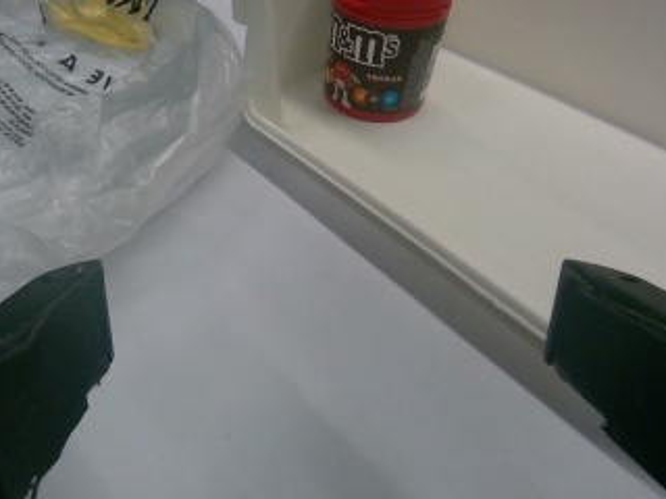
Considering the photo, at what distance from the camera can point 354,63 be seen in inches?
9.92

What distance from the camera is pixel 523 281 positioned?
213 mm

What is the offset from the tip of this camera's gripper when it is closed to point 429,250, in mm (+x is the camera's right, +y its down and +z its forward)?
(41, -6, 74)

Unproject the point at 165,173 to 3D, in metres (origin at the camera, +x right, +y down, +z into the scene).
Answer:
(-0.066, -0.030, 0.173)

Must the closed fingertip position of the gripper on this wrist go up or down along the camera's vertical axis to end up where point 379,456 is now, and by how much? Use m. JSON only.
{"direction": "down", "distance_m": 0.065}

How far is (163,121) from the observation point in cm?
18.3

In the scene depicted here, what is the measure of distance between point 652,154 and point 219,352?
27.3cm

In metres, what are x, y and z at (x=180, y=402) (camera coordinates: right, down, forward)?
(-0.055, 0.055, 0.159)

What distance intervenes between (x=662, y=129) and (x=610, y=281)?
263 mm

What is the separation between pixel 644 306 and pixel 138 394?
15.2 cm

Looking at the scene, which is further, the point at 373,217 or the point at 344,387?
the point at 373,217

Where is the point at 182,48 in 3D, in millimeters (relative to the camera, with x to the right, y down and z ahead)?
(-77, -102, 223)

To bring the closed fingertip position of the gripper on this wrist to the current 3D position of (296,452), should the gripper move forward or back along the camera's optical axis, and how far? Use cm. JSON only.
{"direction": "forward", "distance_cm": 4.1}

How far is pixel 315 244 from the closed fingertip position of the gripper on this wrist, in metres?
0.099

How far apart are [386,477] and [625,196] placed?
7.96 inches

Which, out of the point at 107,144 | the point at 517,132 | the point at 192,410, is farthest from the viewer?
the point at 517,132

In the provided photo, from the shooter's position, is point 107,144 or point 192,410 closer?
point 192,410

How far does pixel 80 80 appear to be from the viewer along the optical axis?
0.914 feet

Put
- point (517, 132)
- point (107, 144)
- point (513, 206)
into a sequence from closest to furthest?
point (107, 144) → point (513, 206) → point (517, 132)

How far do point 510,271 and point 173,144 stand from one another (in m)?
0.159

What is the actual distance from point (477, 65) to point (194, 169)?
236 millimetres

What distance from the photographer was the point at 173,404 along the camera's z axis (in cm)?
15.8

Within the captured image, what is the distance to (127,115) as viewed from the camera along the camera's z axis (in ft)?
0.622

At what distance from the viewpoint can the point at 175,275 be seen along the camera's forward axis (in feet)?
0.630

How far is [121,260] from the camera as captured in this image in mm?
193

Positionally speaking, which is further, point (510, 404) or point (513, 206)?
point (513, 206)

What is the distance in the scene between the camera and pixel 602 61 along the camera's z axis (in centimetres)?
29.1
